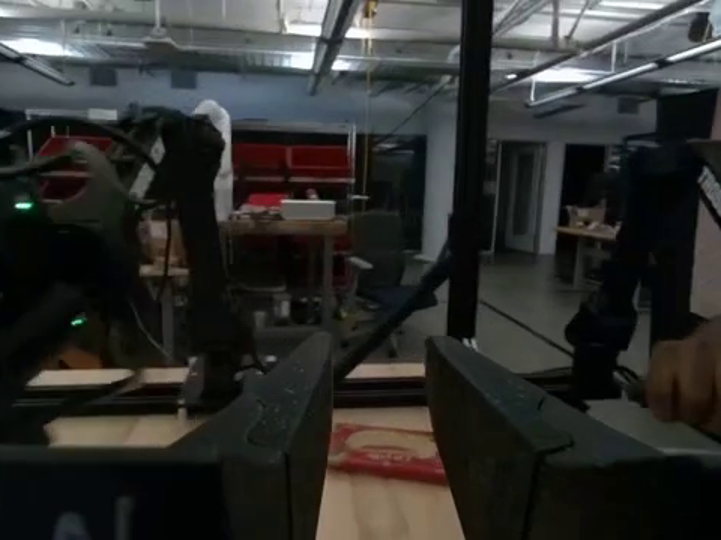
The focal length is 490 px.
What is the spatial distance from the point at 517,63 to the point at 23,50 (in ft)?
14.662

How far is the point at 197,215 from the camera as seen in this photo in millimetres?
602

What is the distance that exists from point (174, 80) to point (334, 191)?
2.213 meters

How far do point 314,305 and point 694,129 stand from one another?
88.75 inches

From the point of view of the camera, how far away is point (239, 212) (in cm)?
269.8

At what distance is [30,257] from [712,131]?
2924mm

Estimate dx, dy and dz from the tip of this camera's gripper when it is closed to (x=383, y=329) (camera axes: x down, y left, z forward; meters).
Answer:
(0.072, -0.029, 0.642)

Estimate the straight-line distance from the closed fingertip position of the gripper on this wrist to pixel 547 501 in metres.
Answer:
0.056

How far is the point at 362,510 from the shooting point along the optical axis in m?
0.500

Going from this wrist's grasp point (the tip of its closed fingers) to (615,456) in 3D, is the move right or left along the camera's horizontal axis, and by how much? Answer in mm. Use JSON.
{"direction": "right", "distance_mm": 23}

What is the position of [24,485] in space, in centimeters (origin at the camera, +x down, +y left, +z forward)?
(1.6, 2.4, 3.4)

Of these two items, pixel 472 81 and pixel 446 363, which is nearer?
pixel 446 363

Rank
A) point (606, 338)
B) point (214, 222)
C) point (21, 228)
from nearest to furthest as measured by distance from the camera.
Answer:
point (21, 228)
point (214, 222)
point (606, 338)

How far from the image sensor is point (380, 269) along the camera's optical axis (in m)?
3.484

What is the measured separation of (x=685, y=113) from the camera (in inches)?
99.44

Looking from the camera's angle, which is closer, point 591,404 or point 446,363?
point 446,363

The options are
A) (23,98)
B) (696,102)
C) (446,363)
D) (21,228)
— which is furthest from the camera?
(23,98)

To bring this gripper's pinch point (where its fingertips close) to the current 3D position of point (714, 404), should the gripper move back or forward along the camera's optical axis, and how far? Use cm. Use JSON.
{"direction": "forward", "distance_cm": 22.3}

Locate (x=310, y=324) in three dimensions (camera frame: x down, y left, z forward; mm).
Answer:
(348, 322, 3074)

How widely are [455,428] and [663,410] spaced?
0.342 meters

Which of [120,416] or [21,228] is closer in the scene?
[21,228]

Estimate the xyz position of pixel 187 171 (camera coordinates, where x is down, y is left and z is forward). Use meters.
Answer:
(-0.115, 0.204, 0.562)

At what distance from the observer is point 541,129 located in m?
5.221

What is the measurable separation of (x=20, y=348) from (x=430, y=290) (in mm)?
547

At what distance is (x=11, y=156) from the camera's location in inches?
10.86

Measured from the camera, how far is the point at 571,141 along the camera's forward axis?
17.212ft

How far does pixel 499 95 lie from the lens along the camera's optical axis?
16.856 ft
